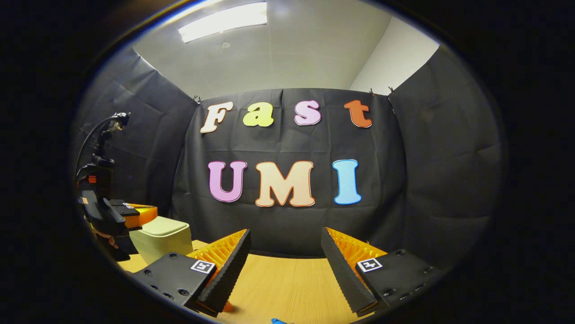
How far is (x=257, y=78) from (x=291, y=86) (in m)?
0.692

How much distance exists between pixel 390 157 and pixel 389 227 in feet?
1.751

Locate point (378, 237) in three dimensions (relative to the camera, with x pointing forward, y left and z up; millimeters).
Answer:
(721, -606, -443)

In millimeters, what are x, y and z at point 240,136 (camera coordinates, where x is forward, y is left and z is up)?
(1032, 322, 337)

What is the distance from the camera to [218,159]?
1003 millimetres

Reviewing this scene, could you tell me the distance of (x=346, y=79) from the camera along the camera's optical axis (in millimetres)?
2023

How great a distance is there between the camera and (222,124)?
109.7 cm

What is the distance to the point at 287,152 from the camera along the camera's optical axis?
3.078ft

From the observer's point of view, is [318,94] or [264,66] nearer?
[318,94]

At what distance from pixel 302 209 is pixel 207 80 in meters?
3.062

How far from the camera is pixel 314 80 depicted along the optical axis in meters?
2.167

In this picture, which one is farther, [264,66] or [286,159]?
[264,66]

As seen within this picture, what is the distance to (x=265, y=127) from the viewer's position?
1019 millimetres

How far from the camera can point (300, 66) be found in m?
1.853

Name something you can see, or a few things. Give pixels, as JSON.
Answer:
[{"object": "bin", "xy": [164, 238]}]

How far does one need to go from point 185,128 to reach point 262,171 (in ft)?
3.283

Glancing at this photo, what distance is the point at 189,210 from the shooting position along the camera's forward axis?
0.954 metres

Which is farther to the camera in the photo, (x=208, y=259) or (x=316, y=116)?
(x=316, y=116)
